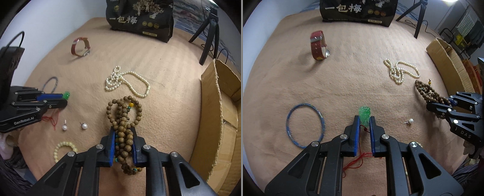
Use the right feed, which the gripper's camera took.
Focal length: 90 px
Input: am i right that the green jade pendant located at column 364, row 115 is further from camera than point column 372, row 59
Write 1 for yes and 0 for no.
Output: 0
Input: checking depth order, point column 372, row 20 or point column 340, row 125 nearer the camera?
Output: point column 340, row 125
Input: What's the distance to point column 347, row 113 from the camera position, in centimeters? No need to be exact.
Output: roughly 13 cm
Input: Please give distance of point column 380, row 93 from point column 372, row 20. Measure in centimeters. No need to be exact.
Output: roughly 25 cm
